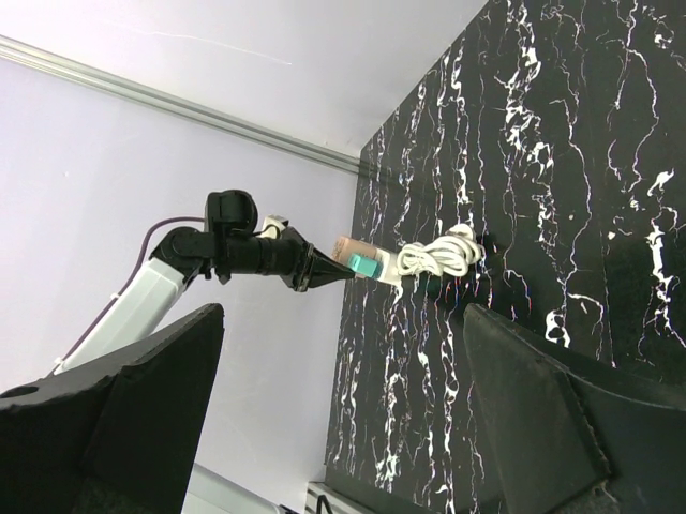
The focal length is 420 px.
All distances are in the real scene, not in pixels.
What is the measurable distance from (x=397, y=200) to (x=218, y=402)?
514mm

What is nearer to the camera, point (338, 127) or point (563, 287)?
point (563, 287)

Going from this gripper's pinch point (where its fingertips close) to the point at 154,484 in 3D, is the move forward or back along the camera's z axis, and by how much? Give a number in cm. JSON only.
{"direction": "back", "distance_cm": 5.2}

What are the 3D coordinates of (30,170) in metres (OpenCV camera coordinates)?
(-0.597, -0.171, 0.782)

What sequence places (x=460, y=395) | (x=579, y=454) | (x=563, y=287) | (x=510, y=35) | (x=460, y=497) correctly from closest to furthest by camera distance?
1. (x=579, y=454)
2. (x=563, y=287)
3. (x=460, y=497)
4. (x=460, y=395)
5. (x=510, y=35)

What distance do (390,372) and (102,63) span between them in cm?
82.2

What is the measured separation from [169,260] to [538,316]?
43.3 centimetres

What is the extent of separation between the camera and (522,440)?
0.101 meters

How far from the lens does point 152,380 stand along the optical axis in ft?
0.314

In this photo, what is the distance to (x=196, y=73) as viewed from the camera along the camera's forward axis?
2.733 ft

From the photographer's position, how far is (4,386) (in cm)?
69.0

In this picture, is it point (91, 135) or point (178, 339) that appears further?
point (91, 135)

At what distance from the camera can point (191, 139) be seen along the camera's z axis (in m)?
0.919

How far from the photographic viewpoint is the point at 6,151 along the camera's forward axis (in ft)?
2.541

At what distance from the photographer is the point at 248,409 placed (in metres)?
0.826

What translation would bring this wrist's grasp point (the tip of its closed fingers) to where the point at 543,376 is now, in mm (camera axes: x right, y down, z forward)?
(44, 5, -60)

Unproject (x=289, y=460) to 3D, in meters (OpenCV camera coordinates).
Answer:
(-0.114, 0.398, 0.832)

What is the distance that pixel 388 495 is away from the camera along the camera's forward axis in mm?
567

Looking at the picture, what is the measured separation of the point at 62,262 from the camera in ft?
2.512

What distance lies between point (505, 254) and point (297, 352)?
54.8cm

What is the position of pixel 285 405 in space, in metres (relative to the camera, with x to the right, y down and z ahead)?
(-0.126, 0.293, 0.855)

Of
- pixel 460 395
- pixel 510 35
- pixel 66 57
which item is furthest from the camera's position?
pixel 66 57

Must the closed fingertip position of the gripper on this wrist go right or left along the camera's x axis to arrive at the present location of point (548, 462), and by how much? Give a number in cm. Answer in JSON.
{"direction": "right", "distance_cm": 4.4}

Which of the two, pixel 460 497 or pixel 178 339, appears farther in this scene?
pixel 460 497

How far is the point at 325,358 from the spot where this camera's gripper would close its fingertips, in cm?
78.6

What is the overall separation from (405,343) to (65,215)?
26.53 inches

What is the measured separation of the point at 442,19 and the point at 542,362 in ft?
2.379
